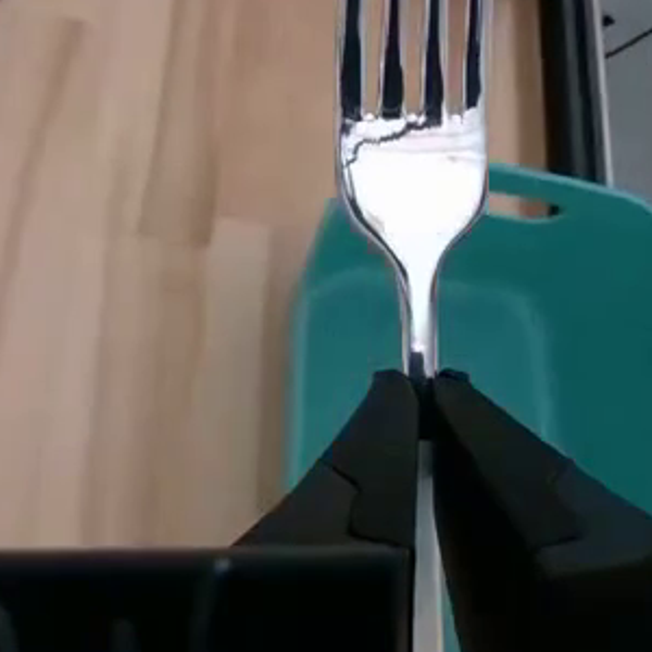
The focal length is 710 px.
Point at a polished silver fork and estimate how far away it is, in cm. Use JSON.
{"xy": [414, 153], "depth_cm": 11.4}
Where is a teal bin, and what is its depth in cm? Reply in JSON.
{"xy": [577, 329], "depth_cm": 28.8}
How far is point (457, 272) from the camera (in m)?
0.29
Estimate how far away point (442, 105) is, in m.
0.12
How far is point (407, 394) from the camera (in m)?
0.10
